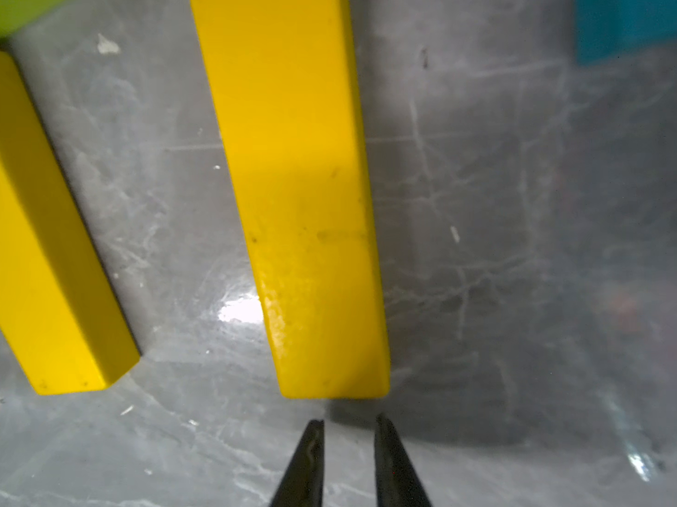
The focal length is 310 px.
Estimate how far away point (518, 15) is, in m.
0.063
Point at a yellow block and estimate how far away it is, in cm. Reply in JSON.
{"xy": [275, 37], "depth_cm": 6.0}
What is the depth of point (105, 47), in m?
0.078
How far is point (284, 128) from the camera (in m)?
0.064
